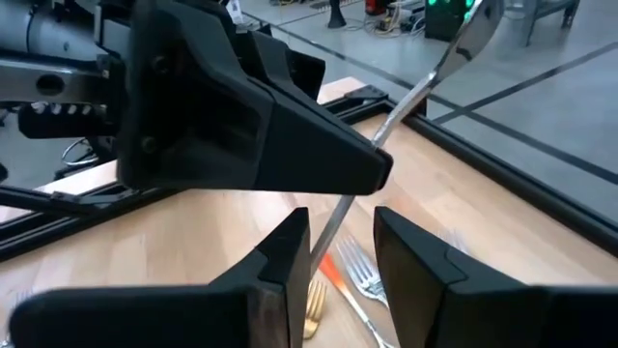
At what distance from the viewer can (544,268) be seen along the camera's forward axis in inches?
11.63

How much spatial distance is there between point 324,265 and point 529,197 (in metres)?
0.248

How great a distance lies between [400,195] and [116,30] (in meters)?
0.368

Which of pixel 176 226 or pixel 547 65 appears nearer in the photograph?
pixel 176 226

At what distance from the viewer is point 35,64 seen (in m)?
0.081

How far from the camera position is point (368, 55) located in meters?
3.296

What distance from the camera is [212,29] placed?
102 millimetres

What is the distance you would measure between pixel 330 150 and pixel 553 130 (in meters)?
2.277

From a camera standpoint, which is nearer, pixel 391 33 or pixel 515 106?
pixel 515 106

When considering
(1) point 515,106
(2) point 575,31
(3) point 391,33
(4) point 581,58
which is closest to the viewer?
(1) point 515,106

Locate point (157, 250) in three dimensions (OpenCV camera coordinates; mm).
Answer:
(-195, 99, 406)

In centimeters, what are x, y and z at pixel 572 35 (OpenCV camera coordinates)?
(241.5, -127.1, 283.9)

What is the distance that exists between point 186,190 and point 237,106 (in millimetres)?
441

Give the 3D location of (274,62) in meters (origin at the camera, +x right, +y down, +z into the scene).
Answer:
(-0.013, -0.045, 0.126)

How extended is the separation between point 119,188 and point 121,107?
48.7 centimetres

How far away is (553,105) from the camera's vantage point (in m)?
2.034

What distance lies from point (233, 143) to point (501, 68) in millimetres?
3126

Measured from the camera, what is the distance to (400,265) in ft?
0.259

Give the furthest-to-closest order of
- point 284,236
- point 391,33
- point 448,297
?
point 391,33 → point 284,236 → point 448,297

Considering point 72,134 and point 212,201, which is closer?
point 72,134

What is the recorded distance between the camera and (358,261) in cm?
33.8

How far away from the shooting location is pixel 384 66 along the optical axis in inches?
117.71

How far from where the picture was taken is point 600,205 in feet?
4.480
